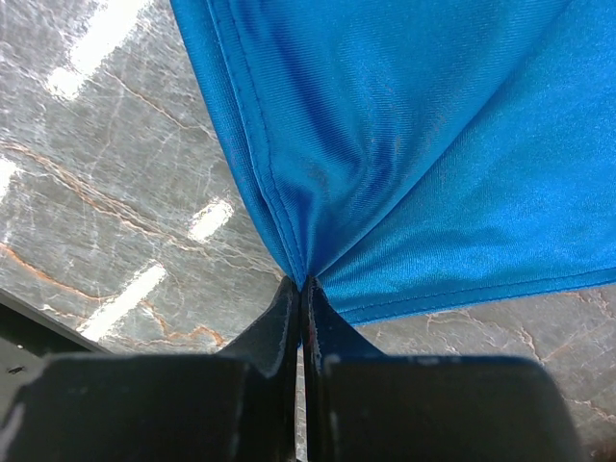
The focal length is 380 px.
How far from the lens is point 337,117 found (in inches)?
4.67

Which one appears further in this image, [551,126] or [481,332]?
[481,332]

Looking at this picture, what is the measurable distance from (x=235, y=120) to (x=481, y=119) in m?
0.079

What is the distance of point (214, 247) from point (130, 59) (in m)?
0.068

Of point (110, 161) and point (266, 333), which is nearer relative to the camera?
point (266, 333)

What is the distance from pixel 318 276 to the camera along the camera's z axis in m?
0.142

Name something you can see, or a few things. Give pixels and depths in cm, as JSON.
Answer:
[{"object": "cloth", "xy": [433, 144], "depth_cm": 12.3}]

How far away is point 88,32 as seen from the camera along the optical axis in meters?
0.106

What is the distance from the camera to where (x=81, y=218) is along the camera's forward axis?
0.440 feet

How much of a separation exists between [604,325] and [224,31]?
0.204m

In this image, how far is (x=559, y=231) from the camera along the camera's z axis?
0.143 m

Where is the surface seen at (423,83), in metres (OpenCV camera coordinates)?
(0.036, -0.046, 0.115)

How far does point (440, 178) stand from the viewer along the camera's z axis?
5.12 inches

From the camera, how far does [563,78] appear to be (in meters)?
0.117

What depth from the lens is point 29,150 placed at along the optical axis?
12.1cm

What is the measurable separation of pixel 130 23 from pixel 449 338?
17.3 cm

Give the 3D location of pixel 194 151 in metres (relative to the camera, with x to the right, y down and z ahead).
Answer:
(-0.037, -0.027, 0.124)

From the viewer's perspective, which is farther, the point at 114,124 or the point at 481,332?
the point at 481,332
